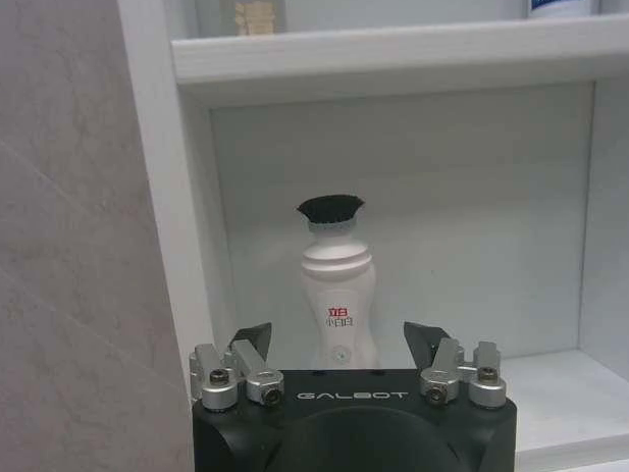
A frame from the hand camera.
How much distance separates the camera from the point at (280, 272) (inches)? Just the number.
10.3
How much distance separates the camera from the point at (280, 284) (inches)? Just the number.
10.4
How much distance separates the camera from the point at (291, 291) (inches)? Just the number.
10.5
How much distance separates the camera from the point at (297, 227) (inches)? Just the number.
10.2
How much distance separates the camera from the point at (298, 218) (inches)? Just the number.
10.1
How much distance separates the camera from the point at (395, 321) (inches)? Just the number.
11.1
